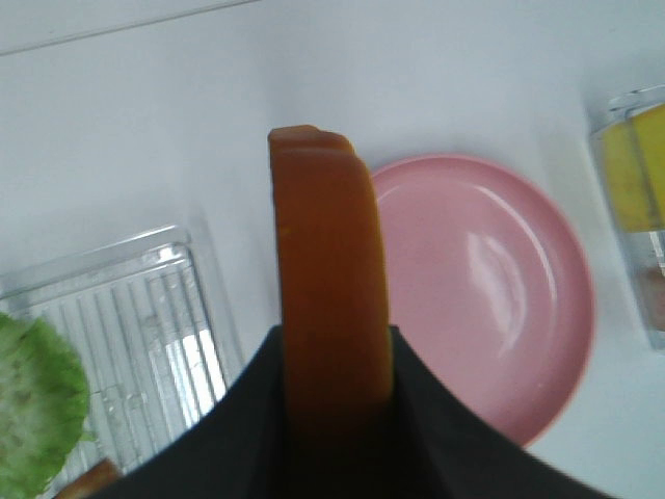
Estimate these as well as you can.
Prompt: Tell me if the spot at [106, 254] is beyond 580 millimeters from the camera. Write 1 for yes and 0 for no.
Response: 0

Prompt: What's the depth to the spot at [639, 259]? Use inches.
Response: The camera is 15.1 inches from the spot at [639, 259].

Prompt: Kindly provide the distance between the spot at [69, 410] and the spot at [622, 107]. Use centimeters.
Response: Just about 41.9 centimeters.

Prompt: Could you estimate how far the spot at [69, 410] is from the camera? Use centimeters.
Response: That's 32.8 centimeters.

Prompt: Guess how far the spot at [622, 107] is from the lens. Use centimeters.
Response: The camera is 35.8 centimeters from the spot at [622, 107].

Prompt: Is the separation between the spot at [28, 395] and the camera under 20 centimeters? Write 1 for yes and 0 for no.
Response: 0

